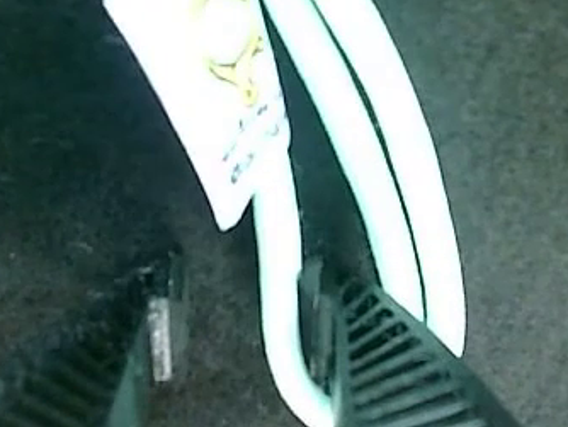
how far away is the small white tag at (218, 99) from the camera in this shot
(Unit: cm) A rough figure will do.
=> 10cm
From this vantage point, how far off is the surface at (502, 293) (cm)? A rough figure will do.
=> 13cm
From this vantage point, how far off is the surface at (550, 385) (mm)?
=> 145mm
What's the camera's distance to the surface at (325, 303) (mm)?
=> 119mm
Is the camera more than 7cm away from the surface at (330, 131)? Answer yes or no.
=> yes
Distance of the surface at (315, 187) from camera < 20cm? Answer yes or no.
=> yes
